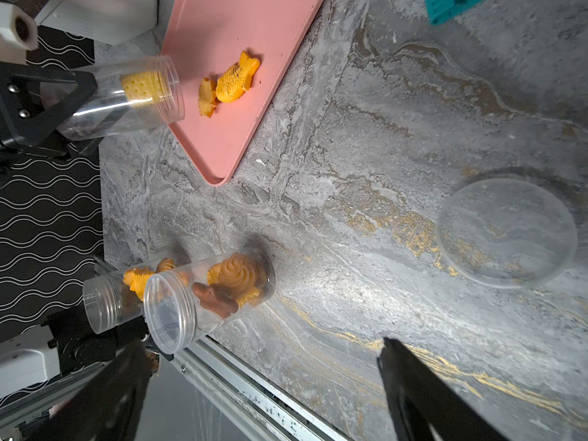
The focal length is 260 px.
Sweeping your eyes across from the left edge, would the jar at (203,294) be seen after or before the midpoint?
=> before
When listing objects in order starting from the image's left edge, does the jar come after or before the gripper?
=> before
